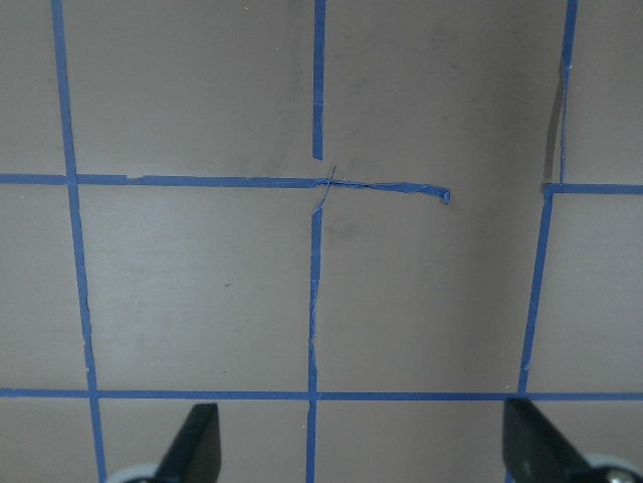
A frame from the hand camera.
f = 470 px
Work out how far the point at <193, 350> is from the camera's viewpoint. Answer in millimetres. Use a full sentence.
Looking through the camera, the point at <193, 350> is about 512 mm away.
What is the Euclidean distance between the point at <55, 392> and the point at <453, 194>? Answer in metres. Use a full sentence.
The vector from the point at <55, 392> to the point at <453, 194> has a length of 0.486 m.
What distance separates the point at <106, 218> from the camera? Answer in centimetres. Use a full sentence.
The range from the camera to the point at <106, 218> is 47.4 cm.
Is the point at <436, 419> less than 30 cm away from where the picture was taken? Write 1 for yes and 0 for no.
0
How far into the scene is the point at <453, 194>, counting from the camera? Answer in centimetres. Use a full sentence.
From the lens, the point at <453, 194> is about 47.5 cm away.
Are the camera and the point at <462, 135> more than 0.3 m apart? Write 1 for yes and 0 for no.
1
